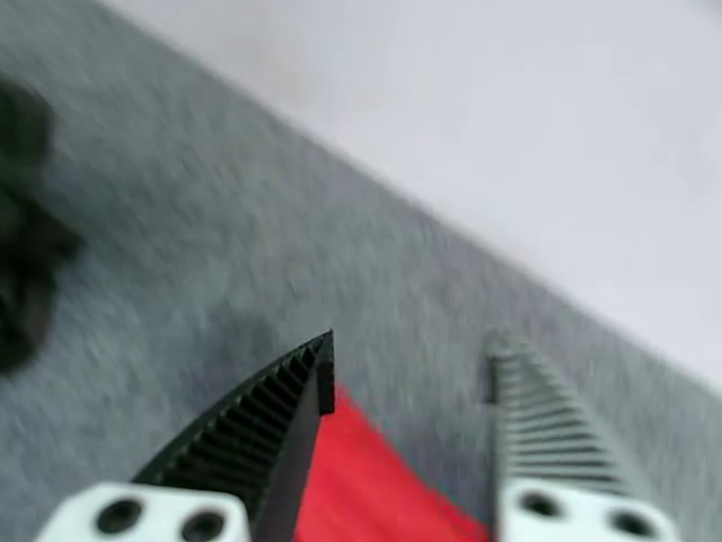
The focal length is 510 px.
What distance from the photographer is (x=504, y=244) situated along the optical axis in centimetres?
36.9

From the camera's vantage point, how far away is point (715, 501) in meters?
0.350

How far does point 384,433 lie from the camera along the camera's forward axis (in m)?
0.280

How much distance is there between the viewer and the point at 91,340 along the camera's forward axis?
0.245 meters

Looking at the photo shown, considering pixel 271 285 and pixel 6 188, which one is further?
pixel 271 285

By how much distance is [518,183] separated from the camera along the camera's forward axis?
32.8 centimetres

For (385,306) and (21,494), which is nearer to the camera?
(21,494)

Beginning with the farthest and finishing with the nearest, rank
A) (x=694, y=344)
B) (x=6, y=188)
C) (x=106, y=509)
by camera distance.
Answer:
(x=694, y=344), (x=6, y=188), (x=106, y=509)

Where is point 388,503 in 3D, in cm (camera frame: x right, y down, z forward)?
(1.4, 11.3, 25.0)

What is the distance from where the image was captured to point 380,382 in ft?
0.966

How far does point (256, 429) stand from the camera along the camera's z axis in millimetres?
96

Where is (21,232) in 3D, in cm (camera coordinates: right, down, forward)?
(-15.8, -1.9, 23.8)

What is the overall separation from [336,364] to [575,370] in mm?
179

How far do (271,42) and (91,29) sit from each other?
121mm

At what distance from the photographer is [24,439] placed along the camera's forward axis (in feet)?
0.708

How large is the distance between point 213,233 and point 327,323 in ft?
0.279

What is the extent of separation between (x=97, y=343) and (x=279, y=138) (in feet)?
0.594
